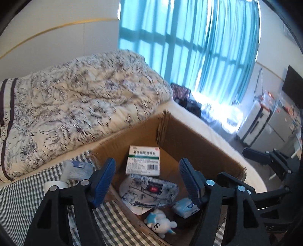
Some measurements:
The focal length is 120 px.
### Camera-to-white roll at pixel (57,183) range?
About 218 millimeters

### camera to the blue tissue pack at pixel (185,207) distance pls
About 203 millimeters

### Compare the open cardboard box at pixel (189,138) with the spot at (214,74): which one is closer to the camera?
The open cardboard box at pixel (189,138)

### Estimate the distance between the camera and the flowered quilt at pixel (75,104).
About 439 millimeters

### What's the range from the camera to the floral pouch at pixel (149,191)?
About 221 millimeters

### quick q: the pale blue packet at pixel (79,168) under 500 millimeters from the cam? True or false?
True

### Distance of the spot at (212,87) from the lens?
About 1820 millimeters

